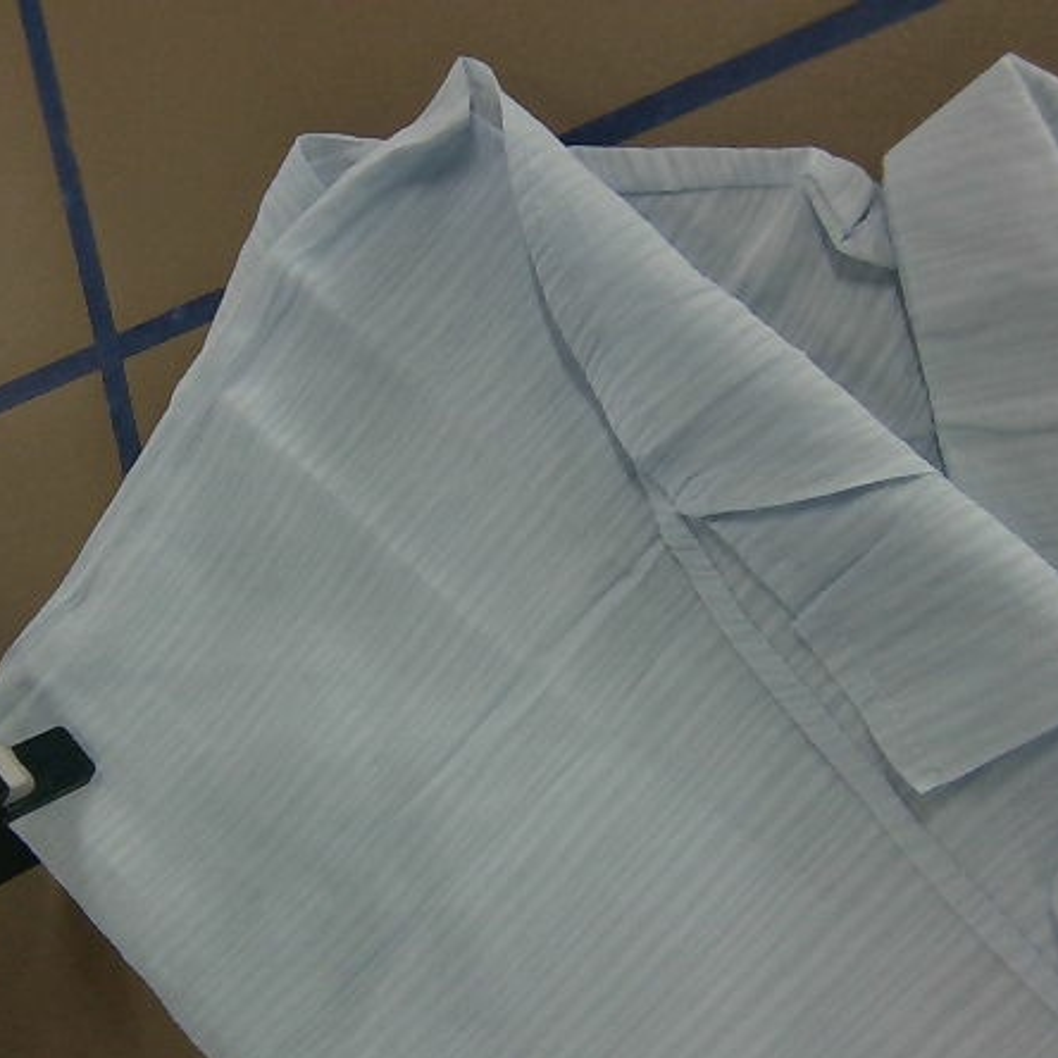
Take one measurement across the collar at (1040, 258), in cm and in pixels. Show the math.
Real size ≈ 12.1 cm
Edge pixels: (1040, 70), (1040, 551)
Apparent size = 551 − 70 = 481 px
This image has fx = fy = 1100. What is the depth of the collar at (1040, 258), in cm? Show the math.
Depth = focal length × real size ÷ apparent size = 1100 × 12.1 ÷ 481 = 27.7 cm
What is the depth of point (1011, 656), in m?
0.276
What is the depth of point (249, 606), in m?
0.367
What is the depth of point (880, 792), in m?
0.290
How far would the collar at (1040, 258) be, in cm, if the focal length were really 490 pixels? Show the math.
Depth = focal length × real size ÷ apparent size = 490 × 12.1 ÷ 481 = 12.3 cm
